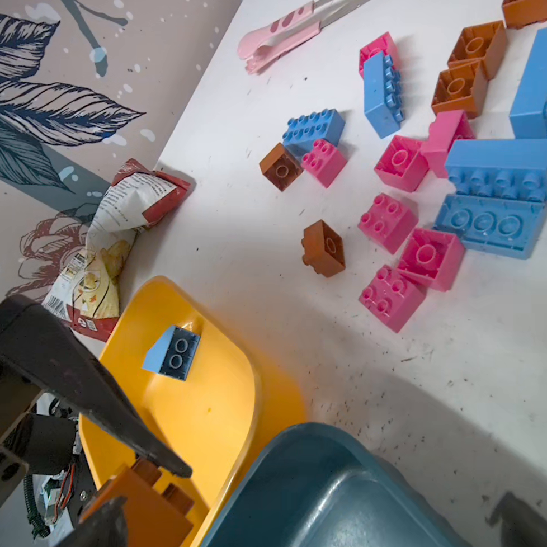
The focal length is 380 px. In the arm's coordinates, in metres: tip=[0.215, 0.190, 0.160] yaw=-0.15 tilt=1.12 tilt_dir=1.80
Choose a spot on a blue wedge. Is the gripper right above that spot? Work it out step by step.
Blue wedge: at (175, 350)
Going straight down, the gripper lands at: (435, 522)
Error right in the picture ≈ -0.266 m
Error up in the picture ≈ 0.151 m
Picture right, in the arm's axes = (cos(yaw), sin(yaw)) = (cos(-0.15), sin(-0.15)) = (0.989, -0.149)
Picture up, in the arm's axes = (-sin(yaw), cos(yaw)) = (0.149, 0.989)
Move = error right · picture right + error up · picture up = -0.266 · (0.989, -0.149) + 0.151 · (0.149, 0.989) = (-0.241, 0.189) m
Goal = tip + move = (0.215, 0.190) + (-0.241, 0.189) = (-0.026, 0.379) m
Length of the move = √((-0.241)² + 0.189²) = 0.306 m
Lined up (within 0.02 m)? 0.306 ≥ 0.02, so no
